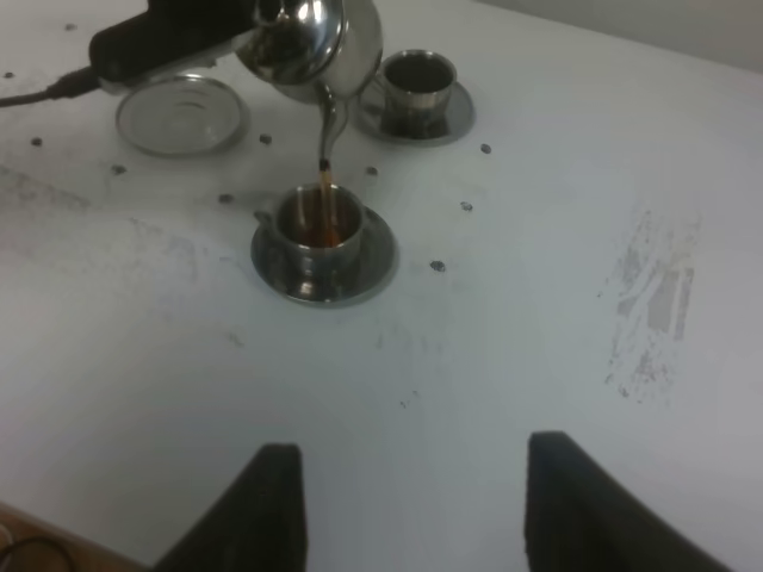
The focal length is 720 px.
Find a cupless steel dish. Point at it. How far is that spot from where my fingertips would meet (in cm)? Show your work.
Where the fingertips would meet: pixel (407, 474), depth ≈ 12.0 cm
Cupless steel dish: pixel (181, 116), depth ≈ 56.3 cm
Ahead = object depth - fingertip depth = 56.3 - 12.0 = 44.3 cm
Right of the fingertips ≈ -15.8 cm
Down from the fingertips ≈ -16.7 cm
Total distance = √(ahead² + right² + down²) = √(44.3² + (-15.8)² + (-16.7)²) = 49.9 cm
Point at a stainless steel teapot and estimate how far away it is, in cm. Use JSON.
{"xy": [311, 42], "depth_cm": 36.1}
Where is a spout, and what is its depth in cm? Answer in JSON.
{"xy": [328, 118], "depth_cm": 40.6}
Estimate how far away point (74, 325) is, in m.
0.436
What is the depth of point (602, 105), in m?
0.610
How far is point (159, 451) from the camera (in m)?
0.386
